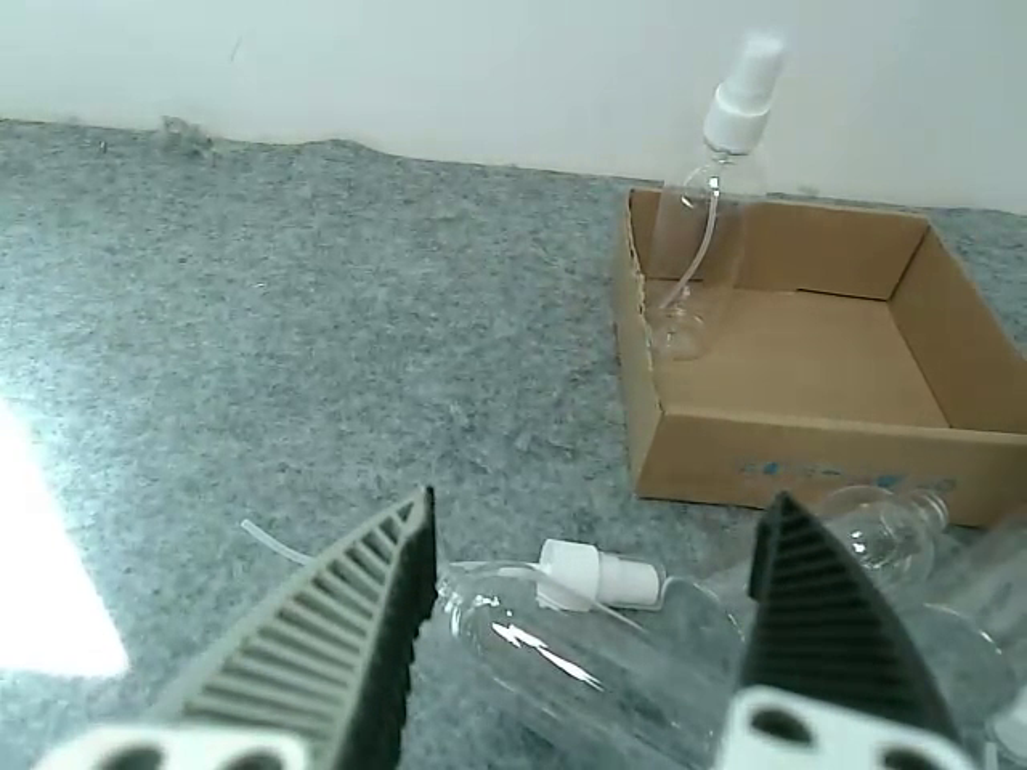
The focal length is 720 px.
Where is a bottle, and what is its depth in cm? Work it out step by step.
Pixel: (597, 685)
Endpoints: (541, 731), (610, 610)
Size in pixels = √((610 − 541)² + (731 − 610)²) = 139 px
True size ≈ 4.5 cm
Distance = focal length × true size / size in pixels = 720 × 4.5 / 139 = 23.3 cm
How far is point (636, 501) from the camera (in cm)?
30.3
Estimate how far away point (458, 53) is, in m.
0.463
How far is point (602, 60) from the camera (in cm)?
45.6
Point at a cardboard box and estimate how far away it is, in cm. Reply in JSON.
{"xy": [860, 364], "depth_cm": 39.8}
